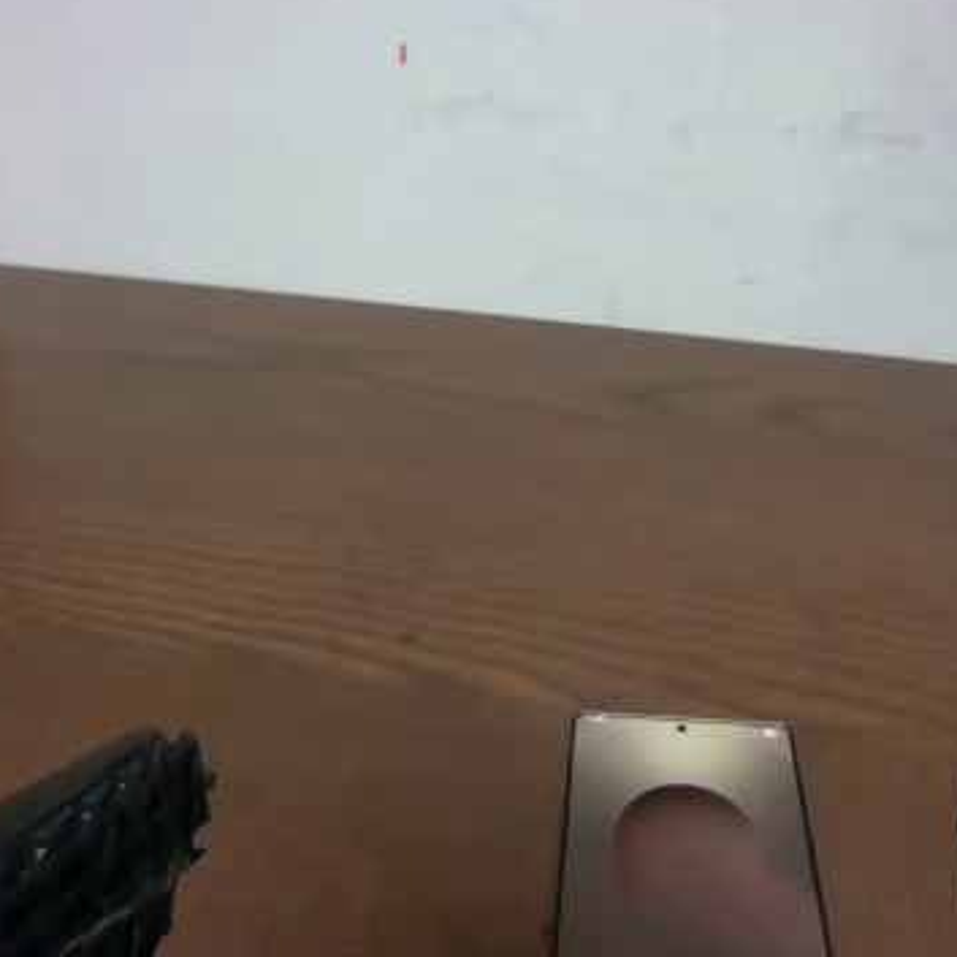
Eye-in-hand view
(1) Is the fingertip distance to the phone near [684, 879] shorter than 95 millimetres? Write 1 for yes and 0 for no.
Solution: 0
